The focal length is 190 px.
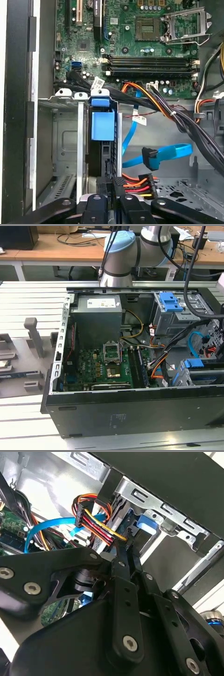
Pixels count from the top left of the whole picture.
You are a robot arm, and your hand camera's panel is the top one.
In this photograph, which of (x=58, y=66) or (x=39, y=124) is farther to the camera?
(x=58, y=66)

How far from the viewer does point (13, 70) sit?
0.151 meters

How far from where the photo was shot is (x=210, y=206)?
23.2 cm

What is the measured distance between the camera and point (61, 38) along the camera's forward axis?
0.311m

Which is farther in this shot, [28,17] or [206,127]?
[206,127]

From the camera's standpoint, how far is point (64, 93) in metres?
0.169

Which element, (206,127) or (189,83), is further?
(189,83)

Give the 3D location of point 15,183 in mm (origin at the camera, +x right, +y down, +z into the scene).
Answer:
(-81, 60, 148)

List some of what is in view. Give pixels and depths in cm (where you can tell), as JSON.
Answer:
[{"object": "drive cage", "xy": [69, 154], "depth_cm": 31.9}, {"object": "blue data cable", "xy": [159, 156]}, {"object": "blue plastic rail", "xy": [102, 125], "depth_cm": 17.1}, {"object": "multi-coloured power plug", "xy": [139, 182]}, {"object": "disk", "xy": [101, 156], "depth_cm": 17.6}]

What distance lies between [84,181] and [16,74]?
11.4cm

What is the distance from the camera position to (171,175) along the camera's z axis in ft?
1.097

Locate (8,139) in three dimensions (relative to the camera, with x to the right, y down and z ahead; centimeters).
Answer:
(-8.7, 2.3, 14.8)

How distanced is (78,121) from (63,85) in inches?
4.38

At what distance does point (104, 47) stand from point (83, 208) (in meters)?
0.270

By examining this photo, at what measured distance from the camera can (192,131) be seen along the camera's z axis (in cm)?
24.7

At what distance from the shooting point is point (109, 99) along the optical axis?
0.174 meters

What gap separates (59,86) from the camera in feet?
0.895

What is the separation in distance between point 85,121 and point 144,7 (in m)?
0.252
